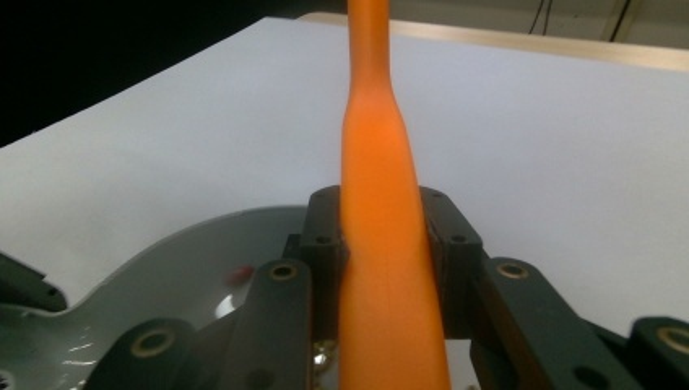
Of the point at column 129, row 18 and the point at column 559, row 98, the one nearer the lens is the point at column 559, row 98.
Of the point at column 303, row 82 and the point at column 327, row 203, the more remote from the camera is the point at column 303, row 82.
The z-distance from the camera to the point at column 164, row 212 is 0.240 m.
